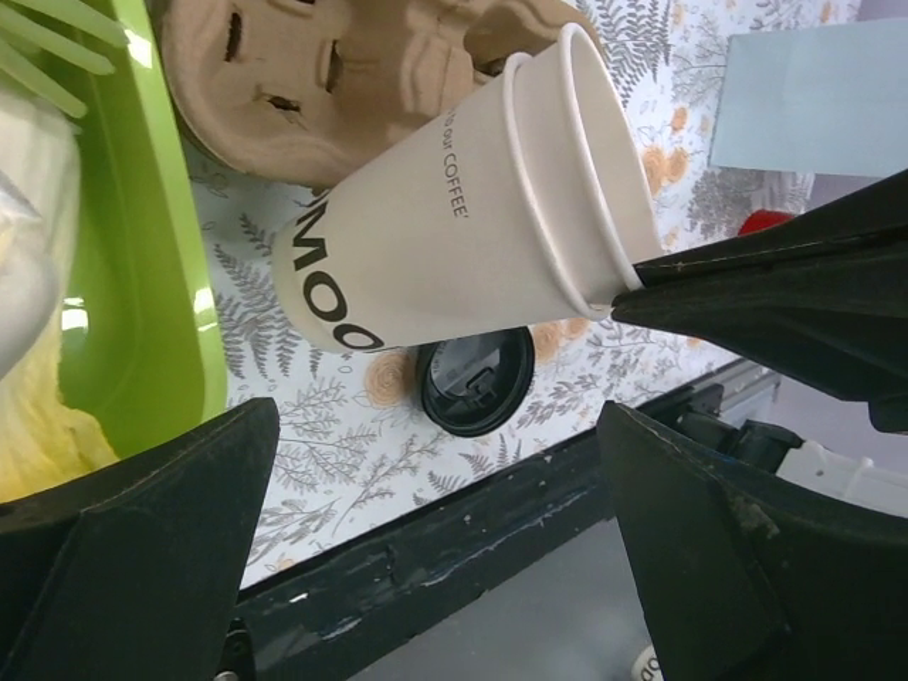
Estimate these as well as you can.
To line up with the brown pulp cup carrier, the gripper must shift left.
To line up with the green tray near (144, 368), the gripper must shift left.
To line up with the black round lid, the gripper must shift right.
The remaining forward travel before the fingers are even with the black round lid is 147 mm.
To be level with the brown pulp cup carrier, the gripper must still advance 157 mm.
